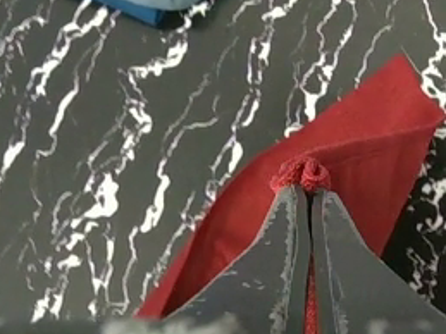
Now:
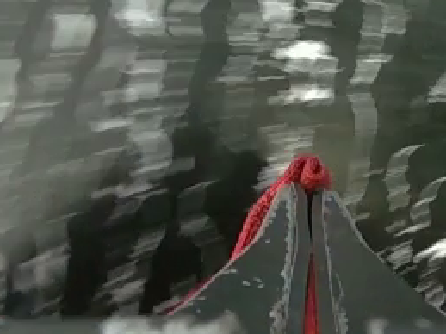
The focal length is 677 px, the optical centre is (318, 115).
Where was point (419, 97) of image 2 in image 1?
out of view
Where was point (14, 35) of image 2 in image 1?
[188, 157]
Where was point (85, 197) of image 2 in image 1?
hidden
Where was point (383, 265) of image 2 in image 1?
on the gripper
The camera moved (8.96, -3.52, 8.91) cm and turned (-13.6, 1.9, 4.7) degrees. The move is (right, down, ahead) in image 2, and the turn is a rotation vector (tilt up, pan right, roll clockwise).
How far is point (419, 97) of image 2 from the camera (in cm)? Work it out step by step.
Same point in image 1: out of view, so can't triangulate
Estimated depth: about 41.8 cm
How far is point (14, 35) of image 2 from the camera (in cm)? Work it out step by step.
Same point in image 1: (188, 157)
Lens distortion: small
Without the rotation = (188, 157) rotated by (13.6, -1.9, -4.7) degrees = (160, 7)
Shift in x = 160 - 14 = 146 px
Pixels from centre = 160 - 318 = -158 px
Depth = (focal length * move right - pixels from centre * move ahead) / shift = (677 * 8.96 - (-158) * 8.91) / 146 = (6065.92 - (-1407.78)) / 146 = 7473.7 / 146 = 51.2 cm
